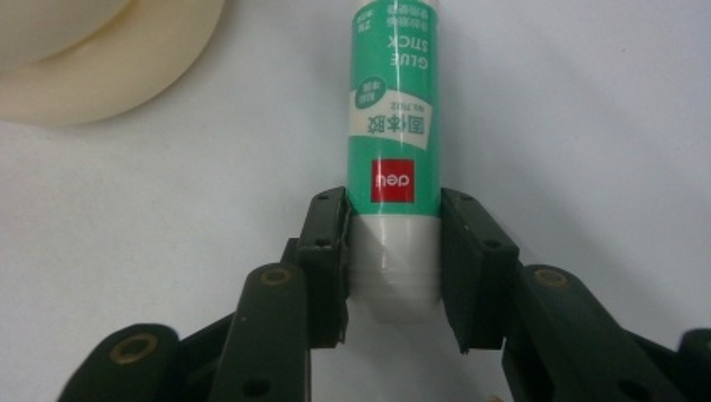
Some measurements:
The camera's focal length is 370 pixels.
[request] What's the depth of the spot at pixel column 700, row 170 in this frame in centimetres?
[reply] 12.0 cm
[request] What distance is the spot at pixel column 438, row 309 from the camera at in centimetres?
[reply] 9.5 cm
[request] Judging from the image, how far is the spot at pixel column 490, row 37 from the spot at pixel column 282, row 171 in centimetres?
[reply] 8.4 cm
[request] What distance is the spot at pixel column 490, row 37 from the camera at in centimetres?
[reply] 12.5 cm
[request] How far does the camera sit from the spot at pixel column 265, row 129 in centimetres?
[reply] 12.0 cm
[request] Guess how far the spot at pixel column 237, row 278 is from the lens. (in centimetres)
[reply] 11.4 cm
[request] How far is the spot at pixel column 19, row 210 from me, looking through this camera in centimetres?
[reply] 11.6 cm
